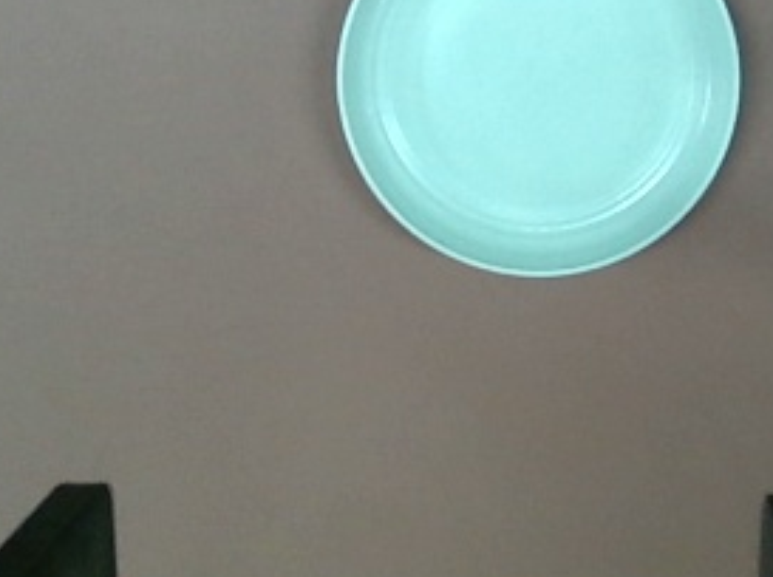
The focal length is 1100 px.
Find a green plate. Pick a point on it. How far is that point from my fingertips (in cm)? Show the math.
Where the fingertips would meet: pixel (441, 548), depth ≈ 16.4 cm
Green plate: pixel (536, 52), depth ≈ 56.1 cm
Ahead = object depth - fingertip depth = 56.1 - 16.4 = 39.7 cm
Right of the fingertips ≈ 2.4 cm
Down from the fingertips ≈ -10.4 cm
Straight-line distance = sqrt(ahead^2 + right^2 + down^2) = sqrt(39.7^2 + 2.4^2 + (-10.4)^2) = 41.1 cm
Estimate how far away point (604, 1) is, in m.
0.55
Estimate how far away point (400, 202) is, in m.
0.56
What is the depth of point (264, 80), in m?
0.57
